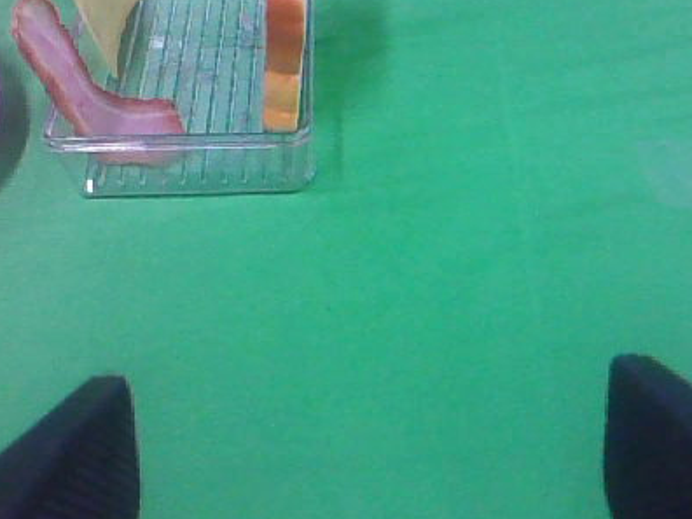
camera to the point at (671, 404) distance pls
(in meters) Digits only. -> 0.102
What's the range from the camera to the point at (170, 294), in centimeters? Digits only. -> 42.6
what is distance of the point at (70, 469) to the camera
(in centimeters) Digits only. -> 9.6
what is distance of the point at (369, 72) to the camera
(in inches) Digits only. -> 20.4
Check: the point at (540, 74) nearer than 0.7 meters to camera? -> Yes
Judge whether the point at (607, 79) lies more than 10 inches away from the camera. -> Yes
